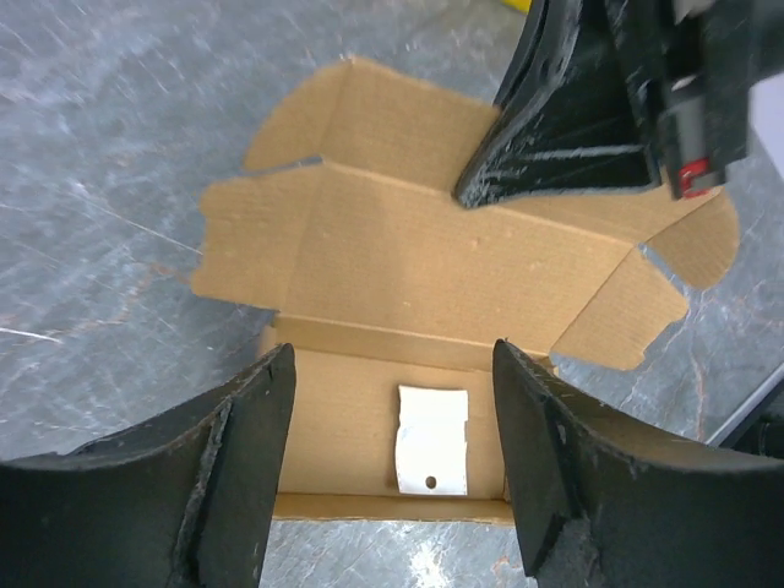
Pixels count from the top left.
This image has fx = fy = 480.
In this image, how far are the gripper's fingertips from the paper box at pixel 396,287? 4.5 inches
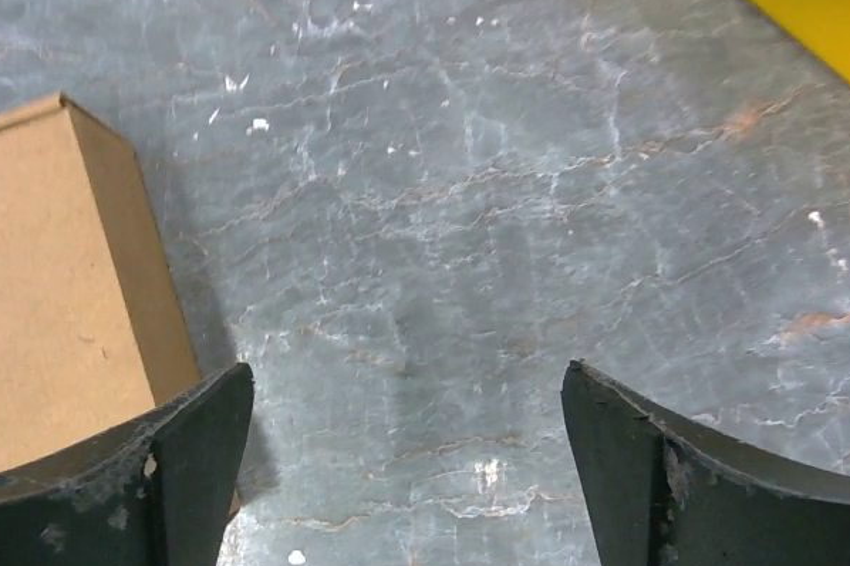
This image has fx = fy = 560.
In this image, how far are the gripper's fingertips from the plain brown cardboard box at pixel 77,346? 5.4 inches
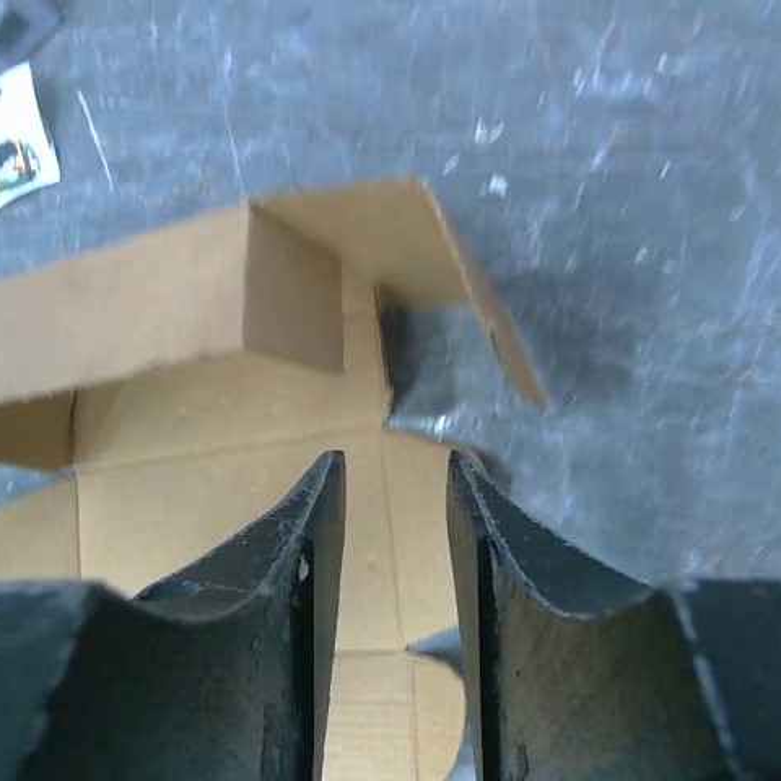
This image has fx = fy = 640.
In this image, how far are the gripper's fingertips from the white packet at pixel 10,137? 13.4 inches
